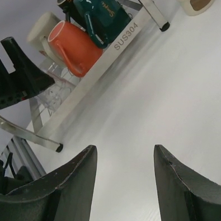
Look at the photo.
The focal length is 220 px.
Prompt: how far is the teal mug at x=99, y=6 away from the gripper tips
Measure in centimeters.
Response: Looks like 38.0 cm.

